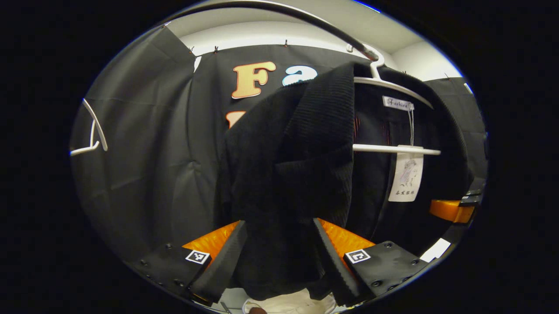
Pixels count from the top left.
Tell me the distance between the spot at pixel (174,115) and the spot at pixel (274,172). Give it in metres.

0.943 m

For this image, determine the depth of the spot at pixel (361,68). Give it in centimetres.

12.2 cm

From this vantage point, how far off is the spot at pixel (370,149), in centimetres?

13.3 cm

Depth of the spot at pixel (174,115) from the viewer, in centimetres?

69.5 cm

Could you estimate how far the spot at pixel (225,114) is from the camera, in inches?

33.7 in

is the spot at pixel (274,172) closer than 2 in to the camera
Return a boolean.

false

